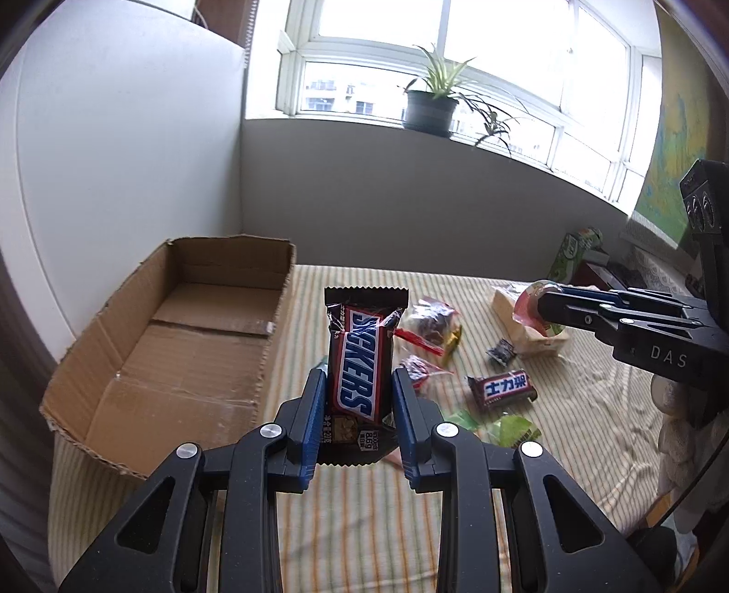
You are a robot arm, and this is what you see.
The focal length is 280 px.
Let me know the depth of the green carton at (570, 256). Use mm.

Around 831 millimeters.

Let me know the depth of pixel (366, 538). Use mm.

Around 130 millimeters.

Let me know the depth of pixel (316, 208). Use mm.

Around 739 millimeters.

